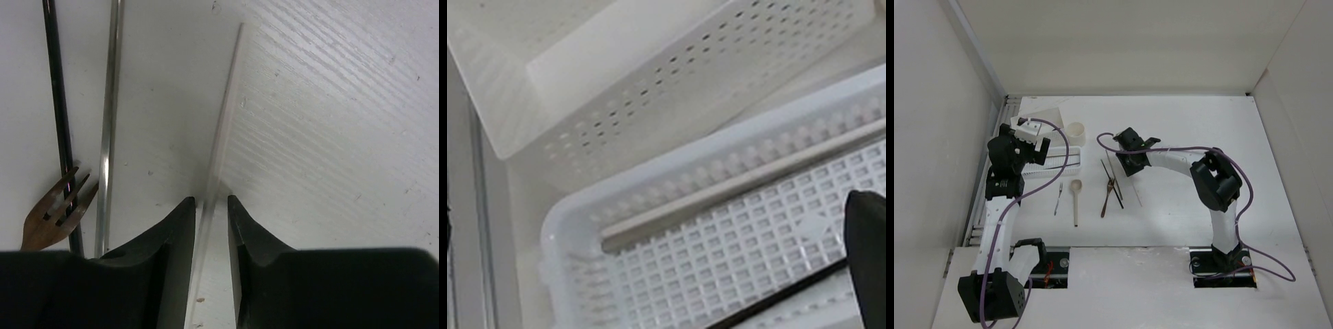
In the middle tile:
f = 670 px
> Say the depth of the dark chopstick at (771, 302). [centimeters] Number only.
34.4
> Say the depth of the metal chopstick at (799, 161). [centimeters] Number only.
36.1
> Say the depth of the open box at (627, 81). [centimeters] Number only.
30.6
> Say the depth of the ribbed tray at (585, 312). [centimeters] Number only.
35.9
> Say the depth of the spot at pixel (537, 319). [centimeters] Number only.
39.5
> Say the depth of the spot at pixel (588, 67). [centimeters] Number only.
42.9
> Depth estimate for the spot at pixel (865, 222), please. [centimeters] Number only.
13.5
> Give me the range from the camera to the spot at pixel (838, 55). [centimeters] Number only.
37.5
